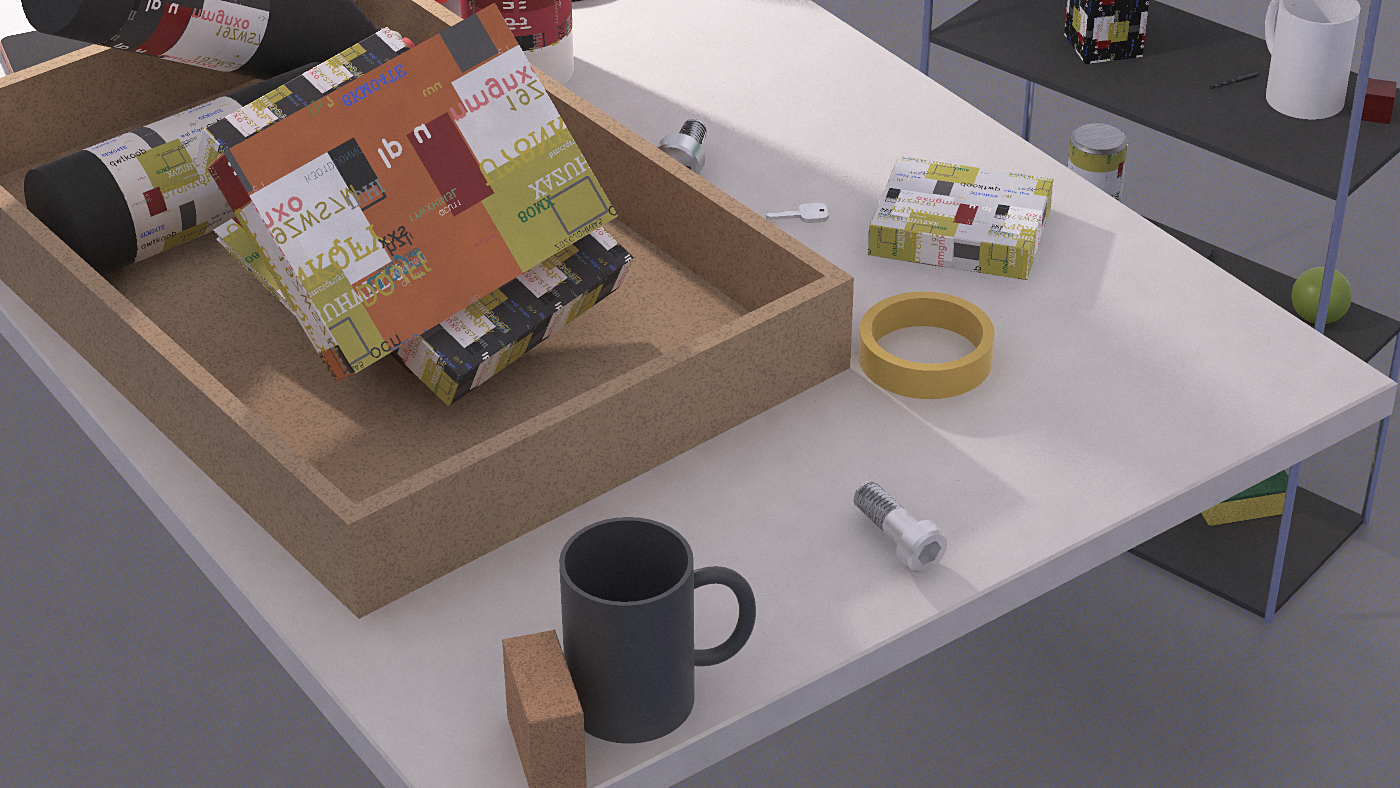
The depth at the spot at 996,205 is 1.89 metres.
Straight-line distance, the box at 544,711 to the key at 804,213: 0.61 metres.
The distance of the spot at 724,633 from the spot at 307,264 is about 0.36 metres.
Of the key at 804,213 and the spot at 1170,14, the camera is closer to the key at 804,213.
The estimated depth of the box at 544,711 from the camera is 1.43 metres.
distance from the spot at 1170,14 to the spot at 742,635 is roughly 1.60 metres
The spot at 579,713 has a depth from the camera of 1.43 metres.
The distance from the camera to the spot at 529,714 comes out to 1.43 metres.
